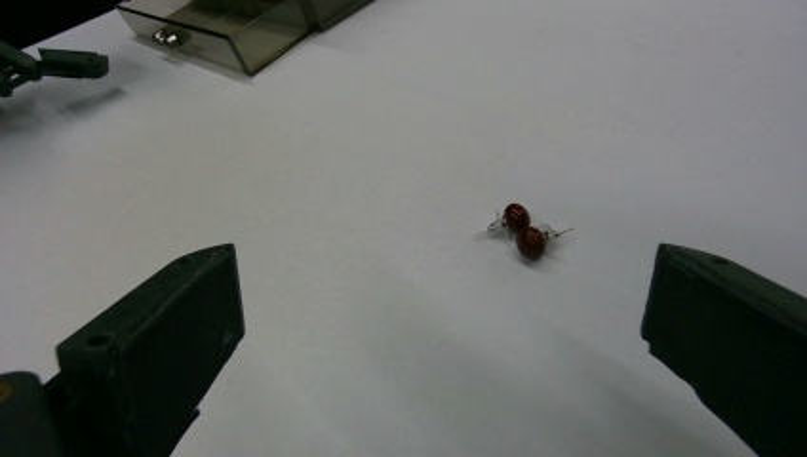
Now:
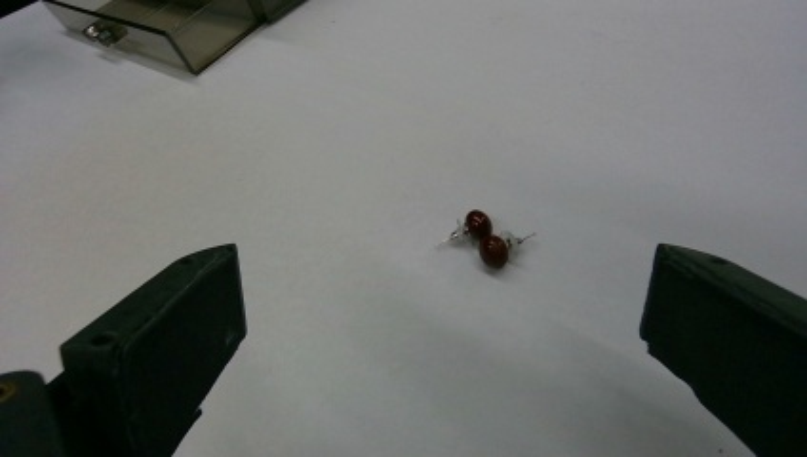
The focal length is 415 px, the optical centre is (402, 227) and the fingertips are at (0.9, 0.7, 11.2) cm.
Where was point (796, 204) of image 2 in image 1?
out of view
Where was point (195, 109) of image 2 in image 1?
[246, 108]
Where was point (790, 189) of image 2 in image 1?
out of view
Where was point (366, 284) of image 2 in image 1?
[404, 269]
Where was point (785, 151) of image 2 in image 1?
out of view
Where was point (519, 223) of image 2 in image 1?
[557, 217]
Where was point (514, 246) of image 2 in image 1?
[552, 239]
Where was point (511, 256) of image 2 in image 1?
[547, 248]
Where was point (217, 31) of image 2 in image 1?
[272, 37]
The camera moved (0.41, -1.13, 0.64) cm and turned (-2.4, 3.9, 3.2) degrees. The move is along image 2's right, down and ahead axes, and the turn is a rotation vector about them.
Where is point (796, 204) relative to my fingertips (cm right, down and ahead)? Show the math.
Same point in image 1: out of view, so can't triangulate
Depth by eye ≈ 13.5 cm
Right of the camera = (x - centre x) × depth / focal length = (796 - 402) × 13.5 / 415 = 12.8 cm
Down from the camera = (y - centre y) × depth / focal length = (204 - 227) × 13.5 / 415 = -0.7 cm
From the fingertips = (right, down, depth) - fingertips = (12.8, -0.7, 13.5) - (0.9, 0.7, 11.2) = (11.9, -1.4, 2.3) cm
Between the fingers? no
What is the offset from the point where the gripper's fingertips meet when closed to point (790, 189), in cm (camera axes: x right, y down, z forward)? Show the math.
Same point in image 1: out of view, so can't triangulate
Depth by eye ≈ 13.9 cm
Right of the camera = (x - centre x) × depth / focal length = (790 - 402) × 13.9 / 415 = 13.0 cm
Down from the camera = (y - centre y) × depth / focal length = (189 - 227) × 13.9 / 415 = -1.3 cm
From the fingertips = (right, down, depth) - fingertips = (13.0, -1.3, 13.9) - (0.9, 0.7, 11.2) = (12.1, -2.0, 2.7) cm
Between the fingers? no
